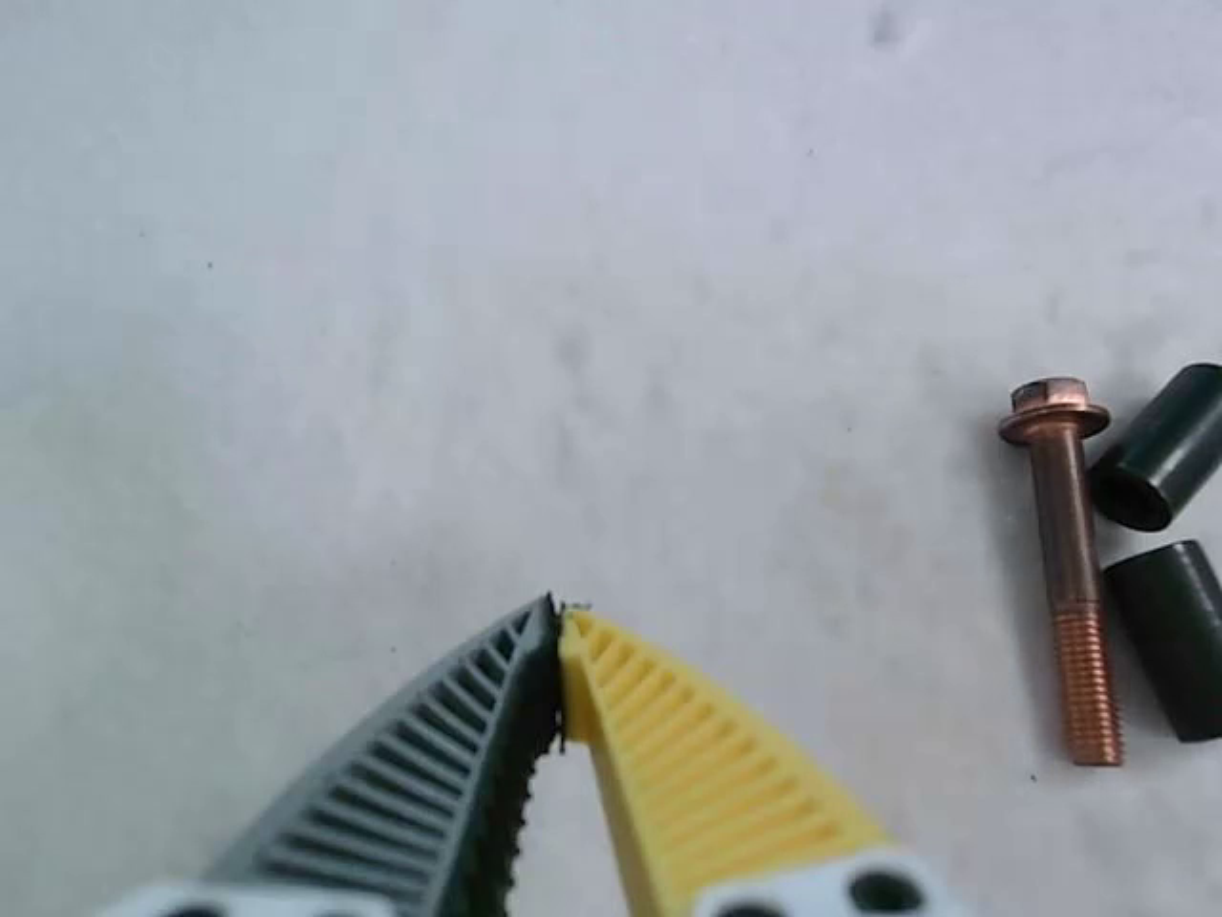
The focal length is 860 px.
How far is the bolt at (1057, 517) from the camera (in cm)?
16.5
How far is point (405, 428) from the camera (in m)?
0.192
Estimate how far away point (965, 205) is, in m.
0.205
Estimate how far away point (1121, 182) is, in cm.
20.4
